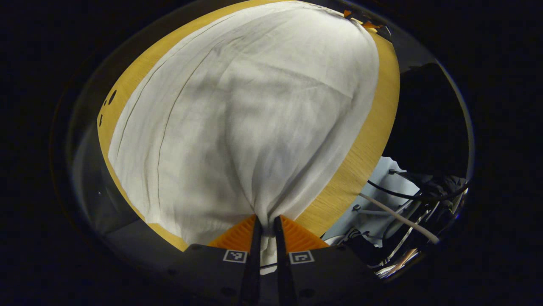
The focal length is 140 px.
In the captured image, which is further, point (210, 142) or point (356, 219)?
point (356, 219)

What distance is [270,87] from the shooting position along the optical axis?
13.6 centimetres

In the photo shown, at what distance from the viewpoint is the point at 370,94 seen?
13.5 cm

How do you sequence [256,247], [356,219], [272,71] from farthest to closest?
[356,219] → [272,71] → [256,247]

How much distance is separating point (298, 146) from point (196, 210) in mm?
154

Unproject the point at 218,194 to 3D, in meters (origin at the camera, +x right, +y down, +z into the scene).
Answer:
(-0.061, 0.052, 0.145)

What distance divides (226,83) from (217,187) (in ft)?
0.459

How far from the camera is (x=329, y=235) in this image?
1023 millimetres

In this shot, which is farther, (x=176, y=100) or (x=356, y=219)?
(x=356, y=219)

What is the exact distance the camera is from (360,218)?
3.329 ft

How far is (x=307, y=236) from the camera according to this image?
0.295 feet

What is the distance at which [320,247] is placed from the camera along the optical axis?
0.071 m

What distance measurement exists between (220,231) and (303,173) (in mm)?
135

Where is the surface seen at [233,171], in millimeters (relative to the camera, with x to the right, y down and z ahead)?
(-41, 21, 144)

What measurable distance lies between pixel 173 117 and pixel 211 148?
0.075 metres

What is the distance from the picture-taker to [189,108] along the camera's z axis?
0.453ft

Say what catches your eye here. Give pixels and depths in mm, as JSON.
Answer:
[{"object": "white trousers", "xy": [250, 114], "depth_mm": 135}, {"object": "wooden table", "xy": [365, 148], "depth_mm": 145}]

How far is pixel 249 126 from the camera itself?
13.6 centimetres
